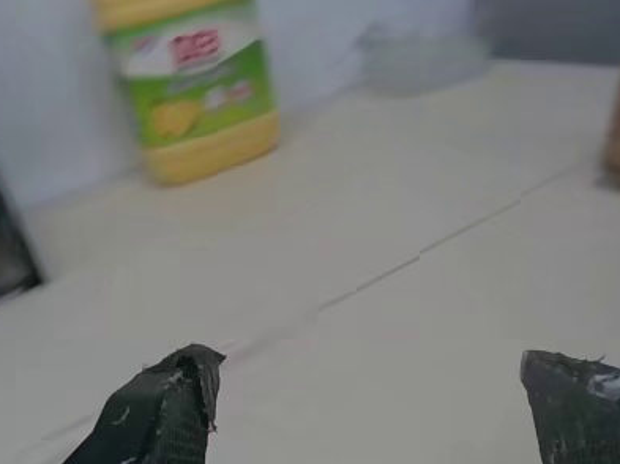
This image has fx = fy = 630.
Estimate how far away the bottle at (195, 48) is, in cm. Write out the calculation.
Real size ≈ 13.2 cm
Endpoints: (117, 63), (261, 37)
Size in pixels = sqrt((261 - 117)^2 + (63 - 37)^2) = 146 px
Depth = focal length * real size / size in pixels = 630 * 13.2 / 146 = 57.0 cm
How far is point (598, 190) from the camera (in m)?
0.42
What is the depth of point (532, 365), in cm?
10.0
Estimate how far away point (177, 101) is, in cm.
54.9
